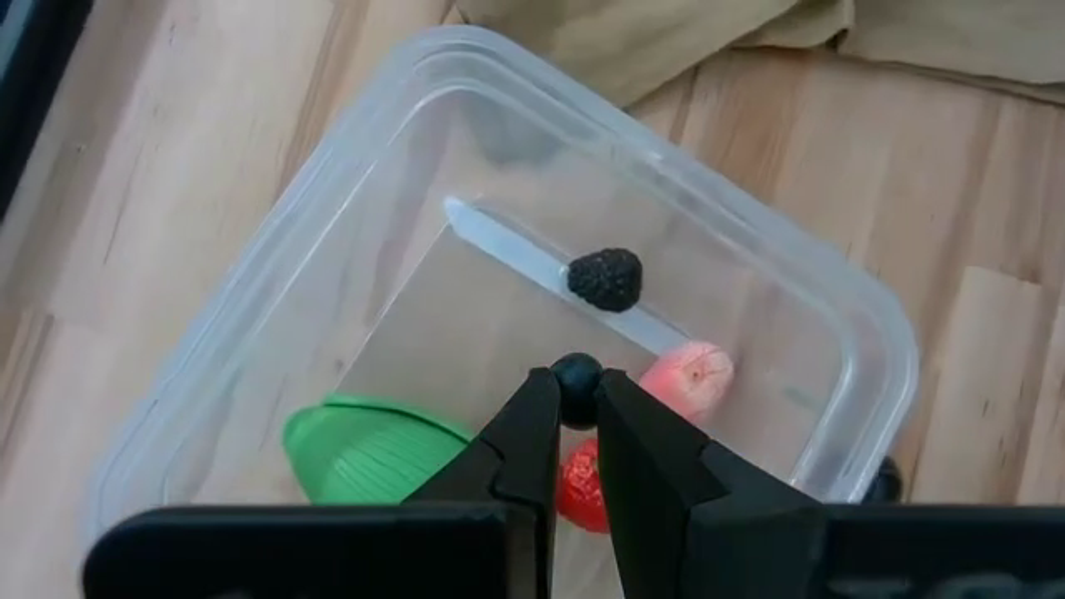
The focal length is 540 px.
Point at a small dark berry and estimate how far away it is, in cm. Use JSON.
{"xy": [576, 375], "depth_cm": 10.6}
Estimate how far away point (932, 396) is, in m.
0.22
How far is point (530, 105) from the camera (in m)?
0.22
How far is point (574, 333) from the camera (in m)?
0.21
